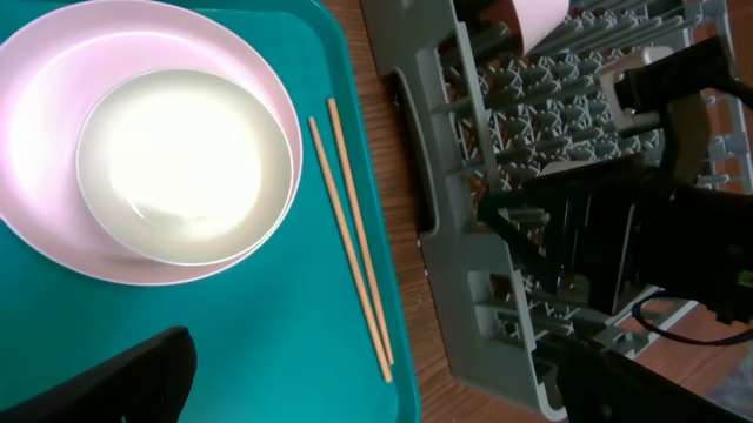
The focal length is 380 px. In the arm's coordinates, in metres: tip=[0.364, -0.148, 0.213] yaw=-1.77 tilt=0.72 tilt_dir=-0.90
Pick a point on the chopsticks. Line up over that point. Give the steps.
Chopsticks: at (352, 259)
Going straight down, the gripper lands at: (232, 275)
Offset right in the picture ~ 0.095 m
Offset up in the picture ~ 0.011 m
Picture right, in the arm's axes = (cos(yaw), sin(yaw)) = (cos(-1.77), sin(-1.77)) = (-0.198, -0.980)
Picture up, in the arm's axes = (-sin(yaw), cos(yaw)) = (0.980, -0.198)
Move = offset right * picture right + offset up * picture up = 0.095 * (-0.198, -0.980) + 0.011 * (0.980, -0.198) = (-0.008, -0.095) m
New position = tip + move = (0.364, -0.148) + (-0.008, -0.095) = (0.356, -0.243) m
Length of the move = sqrt((-0.008)**2 + (-0.095)**2) = 0.095 m
Lined up before the move (within 0.02 m)? 0.095 >= 0.02, so no
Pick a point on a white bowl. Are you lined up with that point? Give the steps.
White bowl: at (182, 165)
Going straight down, the gripper lands at: (232, 275)
Offset right in the picture ~ -0.037 m
Offset up in the picture ~ 0.078 m
Picture right, in the arm's axes = (cos(yaw), sin(yaw)) = (cos(-1.77), sin(-1.77)) = (-0.198, -0.980)
Picture up, in the arm's axes = (-sin(yaw), cos(yaw)) = (0.980, -0.198)
Move = offset right * picture right + offset up * picture up = -0.037 * (-0.198, -0.980) + 0.078 * (0.980, -0.198) = (0.084, 0.021) m
New position = tip + move = (0.364, -0.148) + (0.084, 0.021) = (0.448, -0.127) m
Length of the move = sqrt(0.084**2 + 0.021**2) = 0.087 m
Lined up (within 0.02 m)? 0.087 >= 0.02, so no
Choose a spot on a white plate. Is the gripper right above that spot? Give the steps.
White plate: at (47, 223)
Going straight down, the gripper lands at: (232, 275)
Offset right in the picture ~ -0.107 m
Offset up in the picture ~ 0.035 m
Picture right, in the arm's axes = (cos(yaw), sin(yaw)) = (cos(-1.77), sin(-1.77)) = (-0.198, -0.980)
Picture up, in the arm's axes = (-sin(yaw), cos(yaw)) = (0.980, -0.198)
Move = offset right * picture right + offset up * picture up = -0.107 * (-0.198, -0.980) + 0.035 * (0.980, -0.198) = (0.055, 0.098) m
New position = tip + move = (0.364, -0.148) + (0.055, 0.098) = (0.419, -0.050) m
Length of the move = sqrt(0.055**2 + 0.098**2) = 0.112 m
Lined up (within 0.02 m)? 0.112 >= 0.02, so no
